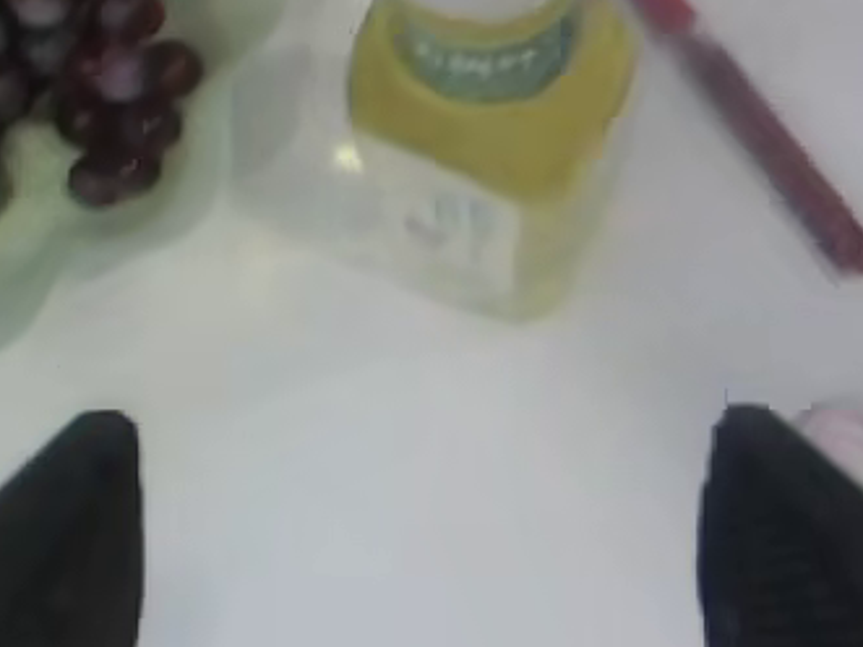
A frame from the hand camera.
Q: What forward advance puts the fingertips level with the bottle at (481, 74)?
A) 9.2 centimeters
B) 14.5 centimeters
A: B)
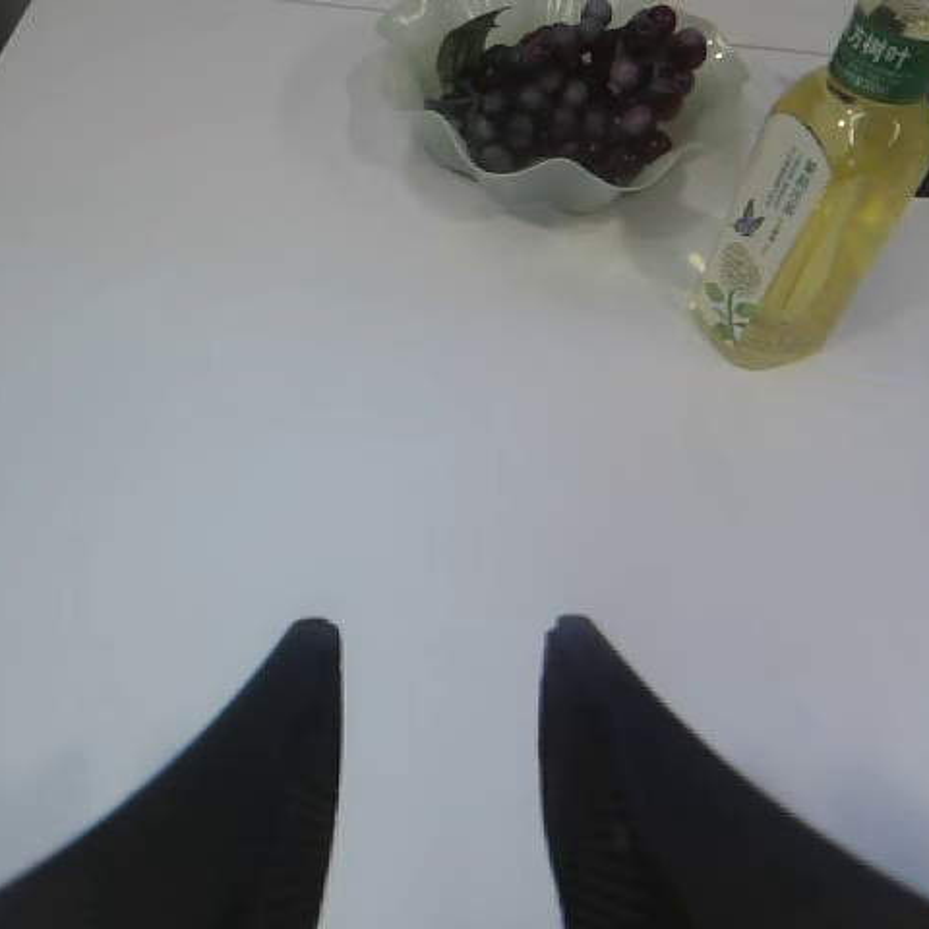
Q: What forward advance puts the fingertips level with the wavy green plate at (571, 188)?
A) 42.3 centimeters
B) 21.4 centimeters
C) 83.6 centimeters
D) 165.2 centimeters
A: A)
